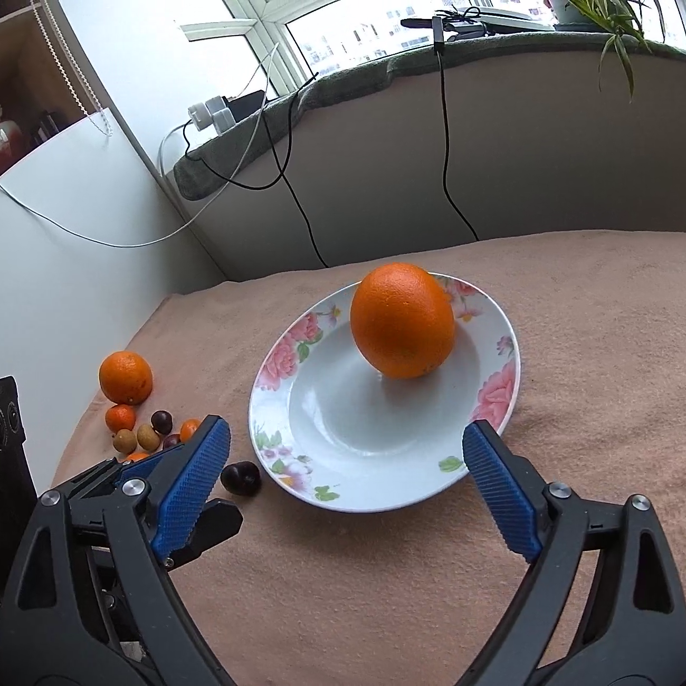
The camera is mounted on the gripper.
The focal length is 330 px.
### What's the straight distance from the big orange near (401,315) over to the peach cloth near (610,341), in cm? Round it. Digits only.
15

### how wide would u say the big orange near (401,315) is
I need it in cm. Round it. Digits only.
6

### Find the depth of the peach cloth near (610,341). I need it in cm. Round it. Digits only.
16

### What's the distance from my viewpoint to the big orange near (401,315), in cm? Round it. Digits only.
18

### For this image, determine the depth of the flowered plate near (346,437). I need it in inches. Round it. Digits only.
8

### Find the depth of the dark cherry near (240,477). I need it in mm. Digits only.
196

